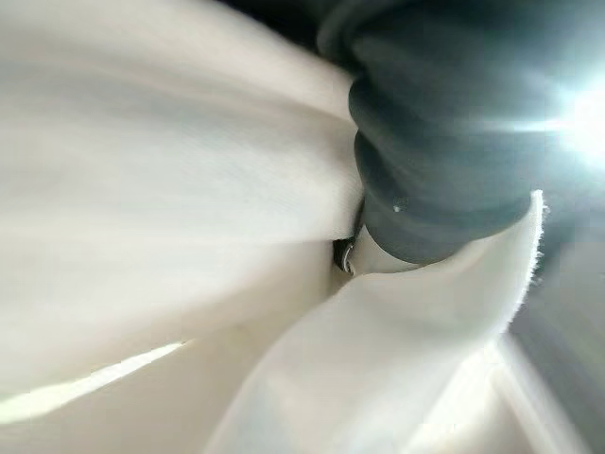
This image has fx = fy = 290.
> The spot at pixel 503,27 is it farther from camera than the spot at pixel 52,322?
No
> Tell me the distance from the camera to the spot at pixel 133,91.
2.4 inches
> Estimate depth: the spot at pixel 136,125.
2.5 inches
